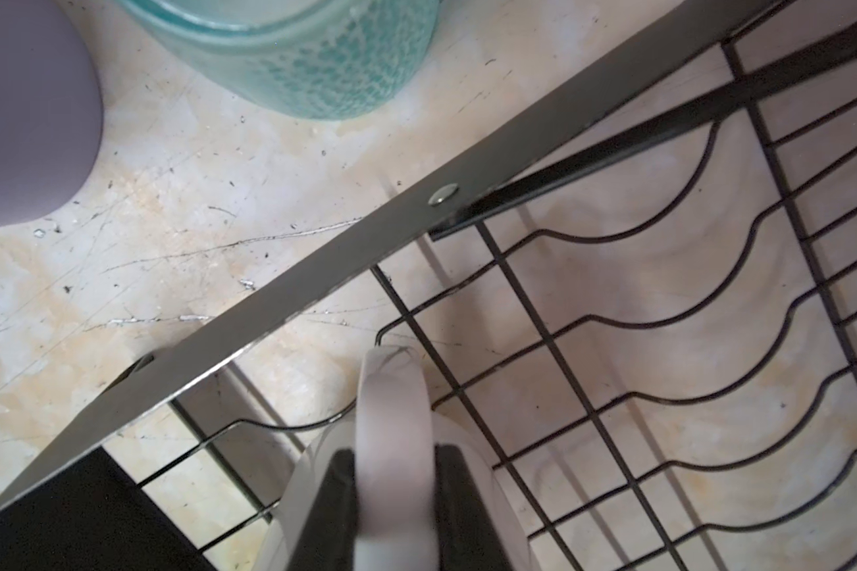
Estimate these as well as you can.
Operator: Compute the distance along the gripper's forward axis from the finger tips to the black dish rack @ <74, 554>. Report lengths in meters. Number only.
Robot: 0.021
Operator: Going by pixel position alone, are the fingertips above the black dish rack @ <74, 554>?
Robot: yes
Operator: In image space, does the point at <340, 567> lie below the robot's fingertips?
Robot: yes
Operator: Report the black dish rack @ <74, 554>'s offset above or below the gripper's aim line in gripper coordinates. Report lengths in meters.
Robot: 0.060 down
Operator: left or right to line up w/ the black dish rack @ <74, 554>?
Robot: left
